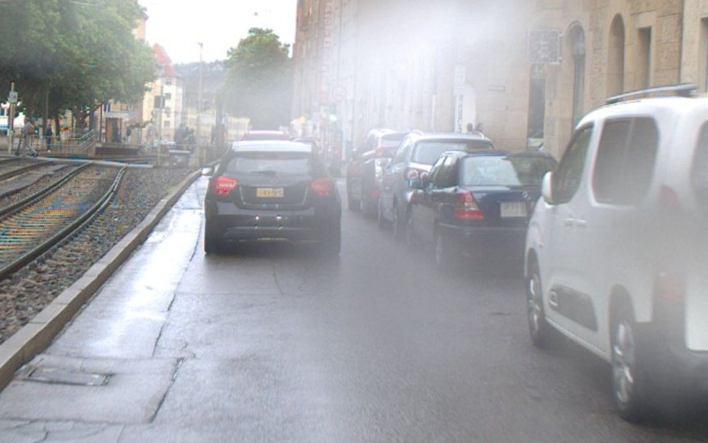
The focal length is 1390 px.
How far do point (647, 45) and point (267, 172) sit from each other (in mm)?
10102

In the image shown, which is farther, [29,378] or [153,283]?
[153,283]

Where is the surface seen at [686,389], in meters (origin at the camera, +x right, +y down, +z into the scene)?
(1.78, 0.85, 7.60)

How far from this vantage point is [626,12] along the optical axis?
84.1ft

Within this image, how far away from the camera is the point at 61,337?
1051 cm

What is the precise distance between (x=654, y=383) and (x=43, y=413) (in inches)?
130

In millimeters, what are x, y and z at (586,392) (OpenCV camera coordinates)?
(1405, 982, 8594)

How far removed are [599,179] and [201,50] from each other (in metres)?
52.2

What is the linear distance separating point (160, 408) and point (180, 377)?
84cm

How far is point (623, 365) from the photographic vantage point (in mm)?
8154

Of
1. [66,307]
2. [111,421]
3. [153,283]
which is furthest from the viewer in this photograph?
[153,283]

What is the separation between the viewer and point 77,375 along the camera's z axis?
876cm

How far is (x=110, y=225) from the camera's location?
2199 cm

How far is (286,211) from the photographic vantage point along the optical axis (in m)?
17.1

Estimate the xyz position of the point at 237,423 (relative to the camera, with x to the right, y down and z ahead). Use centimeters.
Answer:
(-62, 101, 741)

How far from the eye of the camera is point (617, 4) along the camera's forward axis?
26385mm

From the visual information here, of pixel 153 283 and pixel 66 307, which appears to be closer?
pixel 66 307

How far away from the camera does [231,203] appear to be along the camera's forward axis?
1710 cm

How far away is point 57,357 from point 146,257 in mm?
7547

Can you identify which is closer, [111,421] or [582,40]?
[111,421]

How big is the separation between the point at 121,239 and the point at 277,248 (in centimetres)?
266

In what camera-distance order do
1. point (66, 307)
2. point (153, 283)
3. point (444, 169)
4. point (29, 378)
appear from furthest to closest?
point (444, 169) > point (153, 283) > point (66, 307) > point (29, 378)

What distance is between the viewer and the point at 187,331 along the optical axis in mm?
10806
